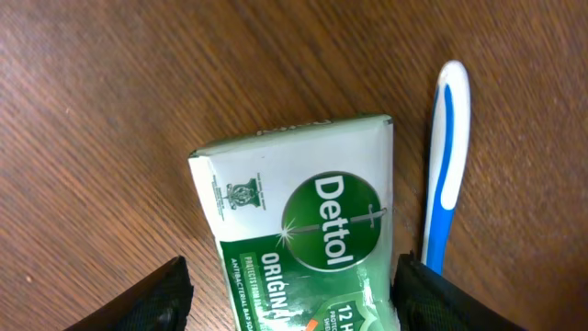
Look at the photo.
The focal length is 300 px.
Determine the vertical component, in the gripper camera image, of the toothbrush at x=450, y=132's offset from the gripper's pointing line.
1: 3.9cm down
2: 3.9cm up
Answer: 2
Must the jaws be moved left so they line up with the toothbrush?
1: Yes
2: No
Answer: 2
